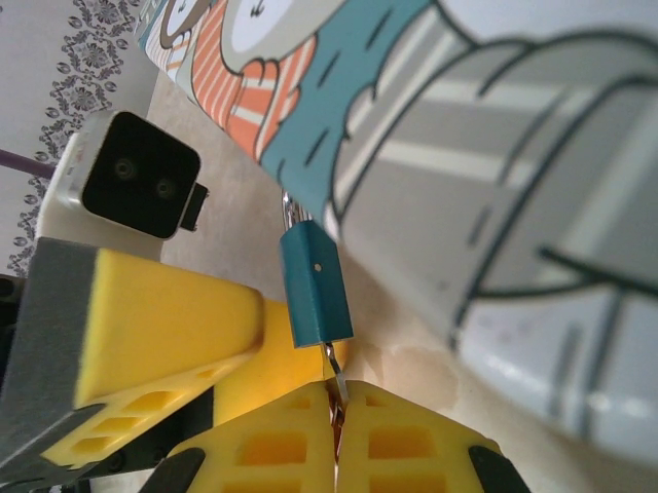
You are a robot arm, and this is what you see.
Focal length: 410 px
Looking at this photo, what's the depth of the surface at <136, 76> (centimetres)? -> 56.9
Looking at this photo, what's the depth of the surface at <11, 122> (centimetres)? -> 50.7
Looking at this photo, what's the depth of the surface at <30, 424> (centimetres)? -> 8.4
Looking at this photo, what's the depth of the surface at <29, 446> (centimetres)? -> 8.3
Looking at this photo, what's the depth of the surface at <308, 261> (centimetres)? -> 8.3
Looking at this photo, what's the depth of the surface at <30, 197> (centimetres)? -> 53.6
